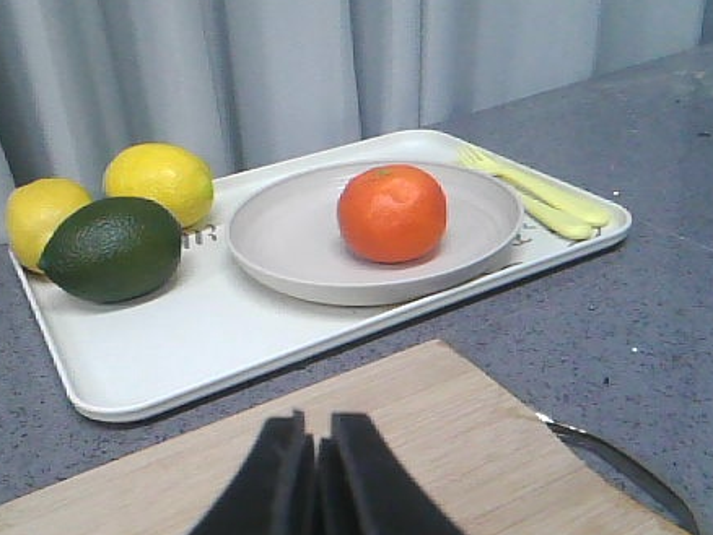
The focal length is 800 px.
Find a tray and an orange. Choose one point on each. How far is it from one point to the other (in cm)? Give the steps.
Tray: pixel (131, 361), depth ≈ 45.2 cm
Orange: pixel (391, 210), depth ≈ 48.7 cm
Offset in the image plane ≈ 17.5 cm
Depth offset = 48.7 − 45.2 = 3.5 cm
Total distance = √(offset in the image plane² + depth offset²) = √(17.5² + 3.5²) = 17.8 cm
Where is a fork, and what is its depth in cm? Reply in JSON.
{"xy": [562, 210], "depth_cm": 55.8}
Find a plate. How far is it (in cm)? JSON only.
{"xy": [284, 234], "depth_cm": 58.5}
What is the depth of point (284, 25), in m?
0.681
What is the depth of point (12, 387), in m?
0.445
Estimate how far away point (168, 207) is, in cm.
57.0
